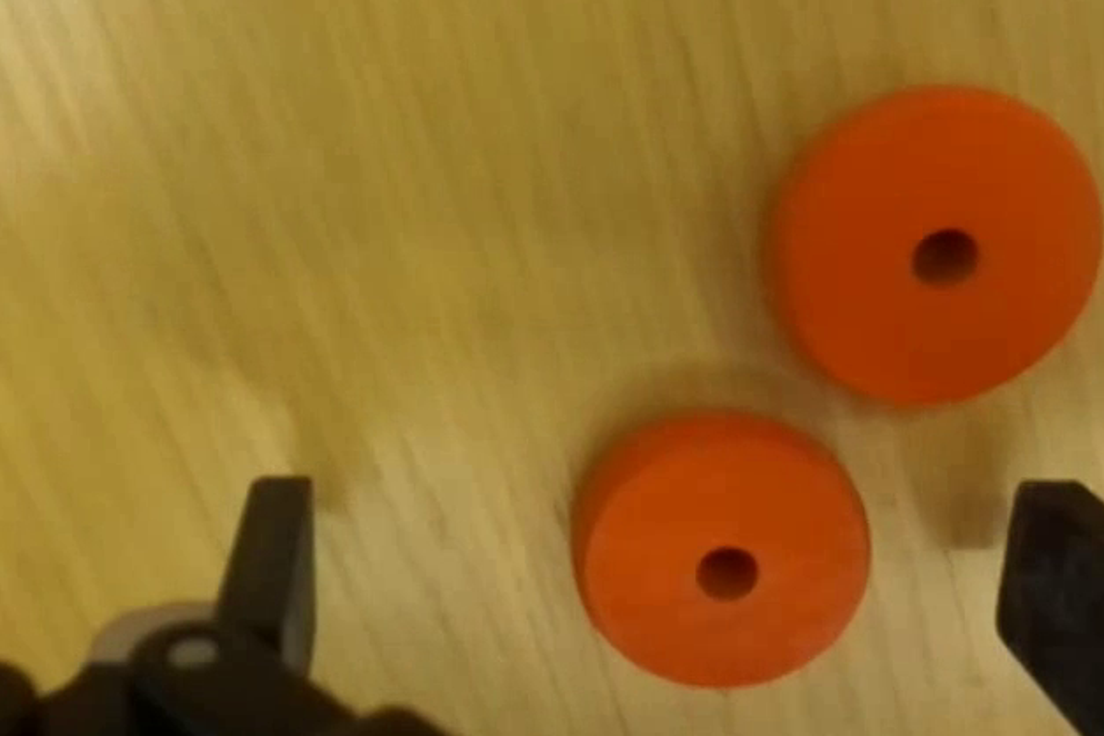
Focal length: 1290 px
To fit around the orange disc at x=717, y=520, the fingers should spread 36 millimeters.
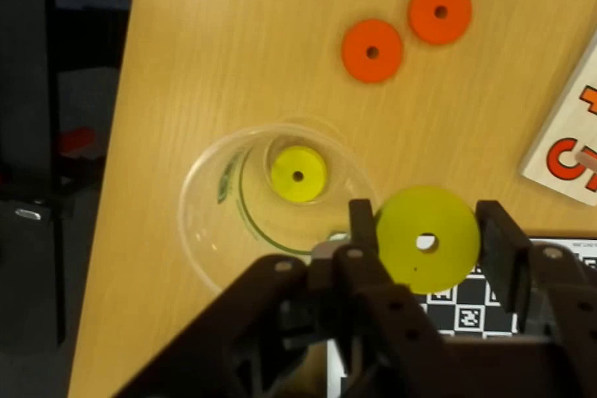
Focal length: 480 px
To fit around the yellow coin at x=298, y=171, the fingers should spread 36 millimeters.
